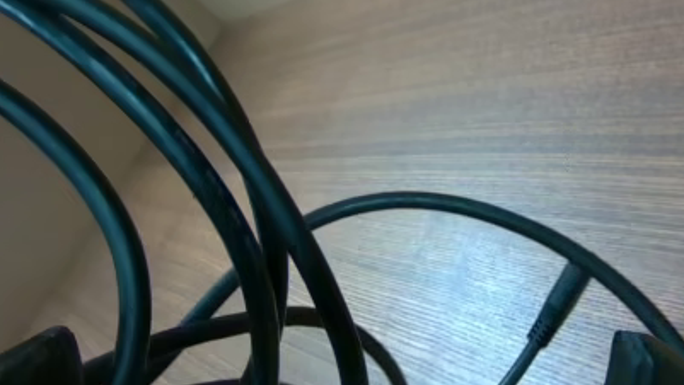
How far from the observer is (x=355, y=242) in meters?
0.411

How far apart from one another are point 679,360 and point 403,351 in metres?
0.261

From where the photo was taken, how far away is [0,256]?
0.758m

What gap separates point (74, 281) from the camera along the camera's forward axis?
2.468 ft

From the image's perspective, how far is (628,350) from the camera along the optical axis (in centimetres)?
9.1

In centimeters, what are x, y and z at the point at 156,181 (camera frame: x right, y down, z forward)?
(-24.8, -1.6, 74.4)

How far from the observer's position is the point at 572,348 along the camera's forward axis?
265 millimetres

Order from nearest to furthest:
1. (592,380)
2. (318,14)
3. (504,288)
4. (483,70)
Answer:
(592,380) → (504,288) → (483,70) → (318,14)

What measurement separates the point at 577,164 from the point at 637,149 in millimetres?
33

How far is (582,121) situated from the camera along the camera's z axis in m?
0.327

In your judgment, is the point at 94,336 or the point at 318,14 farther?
the point at 318,14

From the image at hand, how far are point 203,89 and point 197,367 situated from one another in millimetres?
416

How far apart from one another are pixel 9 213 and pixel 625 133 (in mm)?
766

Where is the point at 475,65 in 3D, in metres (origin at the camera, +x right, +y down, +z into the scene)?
(0.103, -0.099, 0.423)

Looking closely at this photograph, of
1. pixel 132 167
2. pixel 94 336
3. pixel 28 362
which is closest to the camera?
pixel 28 362

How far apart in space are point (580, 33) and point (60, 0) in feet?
1.171

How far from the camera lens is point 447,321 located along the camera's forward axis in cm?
32.1

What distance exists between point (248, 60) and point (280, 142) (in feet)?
0.778

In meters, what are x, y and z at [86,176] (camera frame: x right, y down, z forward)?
(-0.042, -0.003, 0.091)

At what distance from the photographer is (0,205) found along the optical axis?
75.5 cm

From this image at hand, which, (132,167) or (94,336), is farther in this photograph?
(132,167)

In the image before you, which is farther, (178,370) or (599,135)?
(178,370)

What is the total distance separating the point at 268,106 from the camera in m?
0.633
